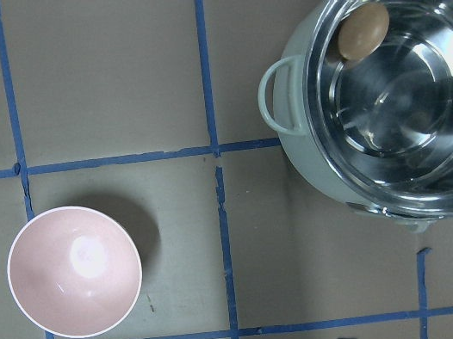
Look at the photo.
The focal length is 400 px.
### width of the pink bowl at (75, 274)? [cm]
Measured across, the pink bowl at (75, 274) comes to 14.8 cm.

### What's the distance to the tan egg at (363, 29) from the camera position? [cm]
The camera is separated from the tan egg at (363, 29) by 39.1 cm.

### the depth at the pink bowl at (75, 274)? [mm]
The pink bowl at (75, 274) appears at a camera distance of 505 mm.

